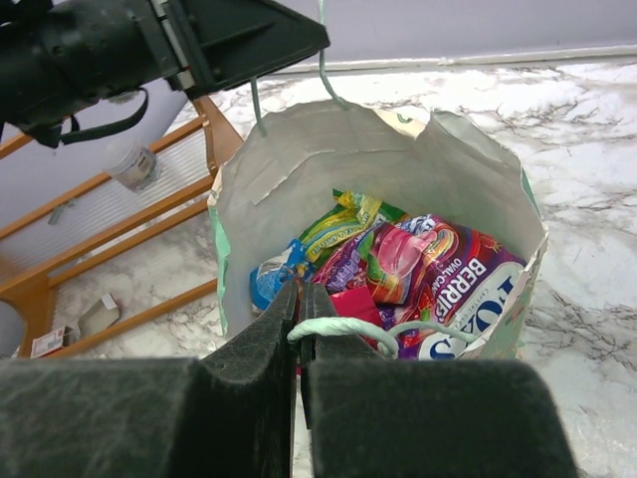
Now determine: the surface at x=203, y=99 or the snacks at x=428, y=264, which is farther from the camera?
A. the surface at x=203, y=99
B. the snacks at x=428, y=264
A
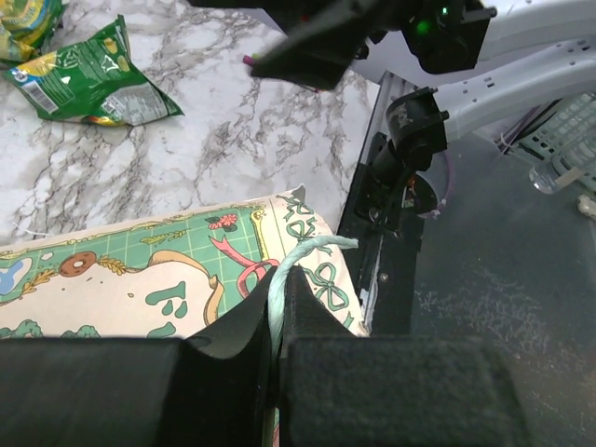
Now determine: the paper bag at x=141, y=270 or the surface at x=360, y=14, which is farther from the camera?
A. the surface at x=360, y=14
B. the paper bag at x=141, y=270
A
